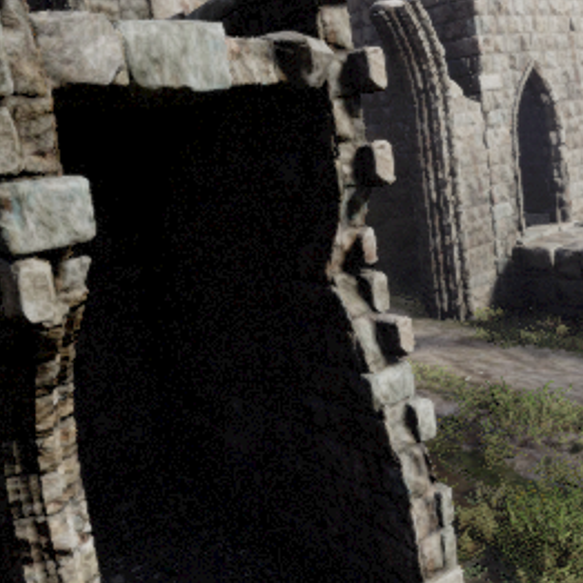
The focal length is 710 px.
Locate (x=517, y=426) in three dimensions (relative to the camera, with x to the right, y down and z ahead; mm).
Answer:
(3381, 1952, 10740)

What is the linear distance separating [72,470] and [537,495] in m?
6.30

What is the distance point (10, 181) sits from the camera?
3.87m

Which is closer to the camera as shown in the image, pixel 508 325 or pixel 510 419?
pixel 510 419

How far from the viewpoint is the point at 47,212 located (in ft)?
12.4

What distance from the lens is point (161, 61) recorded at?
15.0 feet

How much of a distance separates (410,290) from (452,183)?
3901 mm

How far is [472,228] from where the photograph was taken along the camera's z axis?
15677 mm

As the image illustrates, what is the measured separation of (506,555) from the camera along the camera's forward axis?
8.40 m

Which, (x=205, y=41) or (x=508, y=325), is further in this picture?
(x=508, y=325)

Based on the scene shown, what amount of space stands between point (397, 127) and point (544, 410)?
9.10 metres

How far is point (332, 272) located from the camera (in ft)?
22.8

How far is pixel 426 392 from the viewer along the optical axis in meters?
12.3

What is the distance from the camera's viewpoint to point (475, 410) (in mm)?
11589

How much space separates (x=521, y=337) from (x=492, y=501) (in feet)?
18.6

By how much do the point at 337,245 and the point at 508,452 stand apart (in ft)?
16.9

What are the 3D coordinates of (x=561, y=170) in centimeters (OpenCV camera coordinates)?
(679, -310, 1747)

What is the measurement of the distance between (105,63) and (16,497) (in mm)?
2983

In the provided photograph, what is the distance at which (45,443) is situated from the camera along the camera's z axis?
4.90 metres

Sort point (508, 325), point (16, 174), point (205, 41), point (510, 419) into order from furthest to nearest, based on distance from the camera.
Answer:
1. point (508, 325)
2. point (510, 419)
3. point (205, 41)
4. point (16, 174)

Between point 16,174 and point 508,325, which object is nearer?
point 16,174

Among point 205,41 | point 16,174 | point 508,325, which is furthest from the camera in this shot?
point 508,325

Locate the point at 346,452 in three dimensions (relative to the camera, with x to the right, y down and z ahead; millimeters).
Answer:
(570, 1607, 7426)
